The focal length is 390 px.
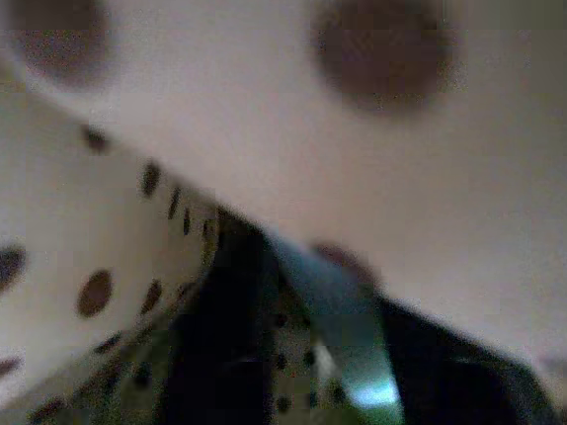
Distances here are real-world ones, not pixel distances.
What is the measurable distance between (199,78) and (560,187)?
5.3 cm

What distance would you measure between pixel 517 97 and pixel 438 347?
0.121 feet

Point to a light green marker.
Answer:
(343, 326)

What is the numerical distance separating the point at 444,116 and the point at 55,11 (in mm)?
54

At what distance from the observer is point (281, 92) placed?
54mm

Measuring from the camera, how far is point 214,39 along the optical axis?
0.174 feet

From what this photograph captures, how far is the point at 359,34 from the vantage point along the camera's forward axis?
0.048 metres

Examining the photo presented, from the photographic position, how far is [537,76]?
0.154ft

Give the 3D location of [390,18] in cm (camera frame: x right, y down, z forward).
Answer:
(1.3, -2.4, 4.7)

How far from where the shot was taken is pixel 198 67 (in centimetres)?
5.8

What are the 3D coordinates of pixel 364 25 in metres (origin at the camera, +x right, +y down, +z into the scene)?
(0.010, -0.023, 0.048)

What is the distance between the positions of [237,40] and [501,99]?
0.035 m

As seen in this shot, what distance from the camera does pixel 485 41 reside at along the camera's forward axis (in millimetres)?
47

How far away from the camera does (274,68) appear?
53 millimetres

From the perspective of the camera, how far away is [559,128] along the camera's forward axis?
48 millimetres
